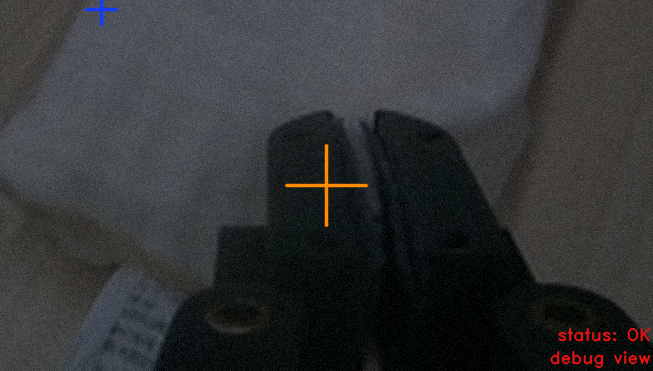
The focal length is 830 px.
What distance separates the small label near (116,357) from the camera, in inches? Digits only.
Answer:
3.8
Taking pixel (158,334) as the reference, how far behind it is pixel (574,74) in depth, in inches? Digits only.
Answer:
2.3
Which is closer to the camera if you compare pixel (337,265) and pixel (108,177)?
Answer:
pixel (337,265)
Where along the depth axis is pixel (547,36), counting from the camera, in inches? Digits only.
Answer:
6.2
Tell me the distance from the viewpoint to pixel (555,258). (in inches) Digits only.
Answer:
5.4
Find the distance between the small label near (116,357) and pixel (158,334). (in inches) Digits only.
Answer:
0.2
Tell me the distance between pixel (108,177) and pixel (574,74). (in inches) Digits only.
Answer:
3.6
